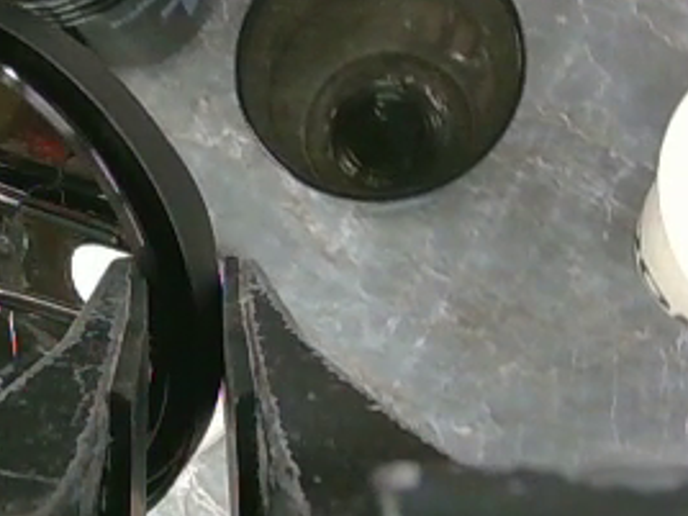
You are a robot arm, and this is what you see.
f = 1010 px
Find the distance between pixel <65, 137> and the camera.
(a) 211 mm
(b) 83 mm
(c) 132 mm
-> (c)
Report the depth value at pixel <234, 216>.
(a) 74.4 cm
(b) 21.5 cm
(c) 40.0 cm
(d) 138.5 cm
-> (c)
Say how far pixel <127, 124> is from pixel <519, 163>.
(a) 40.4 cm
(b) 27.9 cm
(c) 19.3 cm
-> (b)
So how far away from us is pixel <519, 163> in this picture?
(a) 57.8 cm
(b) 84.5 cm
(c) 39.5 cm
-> (c)
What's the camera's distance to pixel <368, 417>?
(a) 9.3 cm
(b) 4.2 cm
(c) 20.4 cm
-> (a)
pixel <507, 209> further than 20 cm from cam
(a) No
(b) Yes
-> (b)
